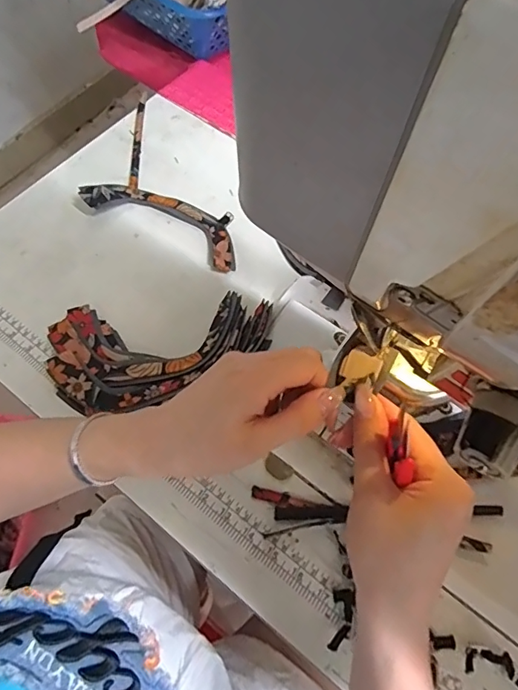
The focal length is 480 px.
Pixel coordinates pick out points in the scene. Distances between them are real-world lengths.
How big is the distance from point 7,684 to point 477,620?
351mm

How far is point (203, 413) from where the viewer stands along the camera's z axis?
0.293 meters

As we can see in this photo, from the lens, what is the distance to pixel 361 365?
0.311 m

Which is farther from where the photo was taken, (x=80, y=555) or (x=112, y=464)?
(x=80, y=555)

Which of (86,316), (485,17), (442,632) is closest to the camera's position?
(485,17)

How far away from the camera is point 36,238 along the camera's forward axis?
0.535 m

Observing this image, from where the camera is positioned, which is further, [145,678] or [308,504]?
[308,504]

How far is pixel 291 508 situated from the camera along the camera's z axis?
0.450 m

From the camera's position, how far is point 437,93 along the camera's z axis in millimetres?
95

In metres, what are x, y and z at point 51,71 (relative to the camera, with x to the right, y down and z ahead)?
(-0.673, -0.889, 1.410)

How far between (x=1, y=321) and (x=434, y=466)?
1.445 feet

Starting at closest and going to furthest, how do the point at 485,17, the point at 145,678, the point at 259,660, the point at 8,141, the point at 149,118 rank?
the point at 485,17 < the point at 145,678 < the point at 259,660 < the point at 149,118 < the point at 8,141

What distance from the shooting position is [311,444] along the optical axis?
470mm

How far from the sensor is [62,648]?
281 mm

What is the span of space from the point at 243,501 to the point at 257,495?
0.047ft

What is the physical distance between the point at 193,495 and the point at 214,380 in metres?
0.187

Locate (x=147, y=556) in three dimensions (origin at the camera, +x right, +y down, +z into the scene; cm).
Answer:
(-13.2, 24.2, 58.9)

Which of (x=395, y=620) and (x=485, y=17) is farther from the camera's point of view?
(x=395, y=620)

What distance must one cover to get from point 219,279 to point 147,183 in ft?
0.568

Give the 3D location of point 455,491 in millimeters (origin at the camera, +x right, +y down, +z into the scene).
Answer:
(105, 76, 275)

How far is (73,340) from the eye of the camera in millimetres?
472

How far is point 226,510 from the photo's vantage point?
449 millimetres

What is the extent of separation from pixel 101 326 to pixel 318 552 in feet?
0.968
